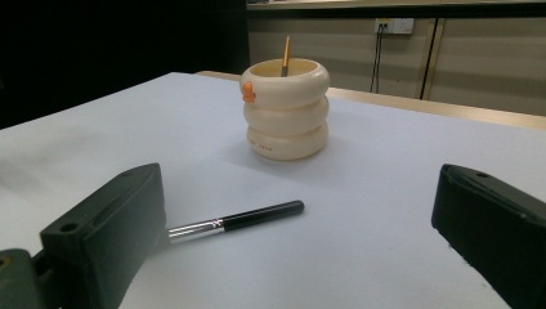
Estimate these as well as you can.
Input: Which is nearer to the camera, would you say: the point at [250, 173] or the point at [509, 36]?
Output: The point at [250, 173]
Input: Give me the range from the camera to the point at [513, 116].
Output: 16.6 inches
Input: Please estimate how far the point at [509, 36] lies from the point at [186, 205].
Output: 57.5 inches
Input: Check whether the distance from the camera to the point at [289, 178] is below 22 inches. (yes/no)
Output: Yes
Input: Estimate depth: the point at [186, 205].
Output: 11.0 inches
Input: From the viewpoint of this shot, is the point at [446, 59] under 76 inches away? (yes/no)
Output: Yes
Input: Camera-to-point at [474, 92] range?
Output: 50.8 inches
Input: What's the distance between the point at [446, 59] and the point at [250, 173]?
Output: 53.7 inches
